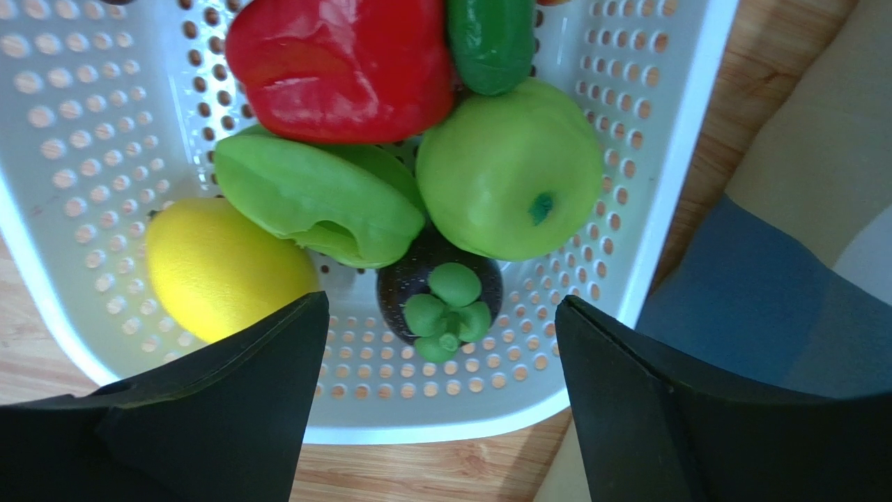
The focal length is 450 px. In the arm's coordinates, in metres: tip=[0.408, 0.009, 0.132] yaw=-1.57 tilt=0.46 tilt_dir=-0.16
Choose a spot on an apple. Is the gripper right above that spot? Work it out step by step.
Apple: pixel (513, 168)
Going straight down, the gripper lands at: (428, 225)
Offset right in the picture ≈ 0.031 m
Offset up in the picture ≈ 0.036 m
Picture right, in the arm's axes = (cos(yaw), sin(yaw)) = (cos(-1.57), sin(-1.57)) = (0.001, -1.000)
Picture up, in the arm's axes = (-sin(yaw), cos(yaw)) = (1.000, 0.001)
Move = offset right × picture right + offset up × picture up = 0.031 × (0.001, -1.000) + 0.036 × (1.000, 0.001) = (0.036, -0.031) m
New position = tip + move = (0.408, 0.009) + (0.036, -0.031) = (0.444, -0.022) m
Distance to move = √(0.036² + (-0.031)²) = 0.048 m
Lined up (within 0.02 m)? 0.048 ≥ 0.02, so no
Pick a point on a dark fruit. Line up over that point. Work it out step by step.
Dark fruit: pixel (440, 292)
Going straight down, the gripper lands at: (428, 225)
Offset right in the picture ≈ 0.004 m
Offset up in the picture ≈ -0.026 m
Picture right, in the arm's axes = (cos(yaw), sin(yaw)) = (cos(-1.57), sin(-1.57)) = (0.001, -1.000)
Picture up, in the arm's axes = (-sin(yaw), cos(yaw)) = (1.000, 0.001)
Move = offset right × picture right + offset up × picture up = 0.004 × (0.001, -1.000) + (-0.026) × (1.000, 0.001) = (-0.026, -0.004) m
New position = tip + move = (0.408, 0.009) + (-0.026, -0.004) = (0.382, 0.005) m
Distance to move = √((-0.026)² + (-0.004)²) = 0.026 m
Lined up before moving (within 0.02 m)? 0.026 ≥ 0.02, so no
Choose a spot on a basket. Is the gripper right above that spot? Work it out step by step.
Basket: pixel (671, 157)
Going straight down, the gripper lands at: (428, 225)
Offset right in the picture ≈ 0.085 m
Offset up in the picture ≈ 0.041 m
Picture right, in the arm's axes = (cos(yaw), sin(yaw)) = (cos(-1.57), sin(-1.57)) = (0.001, -1.000)
Picture up, in the arm's axes = (-sin(yaw), cos(yaw)) = (1.000, 0.001)
Move = offset right × picture right + offset up × picture up = 0.085 × (0.001, -1.000) + 0.041 × (1.000, 0.001) = (0.041, -0.085) m
New position = tip + move = (0.408, 0.009) + (0.041, -0.085) = (0.449, -0.076) m
Distance to move = √(0.041² + (-0.085)²) = 0.094 m
Lined up (within 0.02 m)? 0.094 ≥ 0.02, so no
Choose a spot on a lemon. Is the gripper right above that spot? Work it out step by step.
Lemon: pixel (226, 267)
Going straight down, the gripper lands at: (428, 225)
Offset right in the picture ≈ -0.090 m
Offset up in the picture ≈ -0.011 m
Picture right, in the arm's axes = (cos(yaw), sin(yaw)) = (cos(-1.57), sin(-1.57)) = (0.001, -1.000)
Picture up, in the arm's axes = (-sin(yaw), cos(yaw)) = (1.000, 0.001)
Move = offset right × picture right + offset up × picture up = -0.090 × (0.001, -1.000) + (-0.011) × (1.000, 0.001) = (-0.011, 0.090) m
New position = tip + move = (0.408, 0.009) + (-0.011, 0.090) = (0.397, 0.099) m
Distance to move = √((-0.011)² + 0.090²) = 0.091 m
Lined up (within 0.02 m)? 0.091 ≥ 0.02, so no
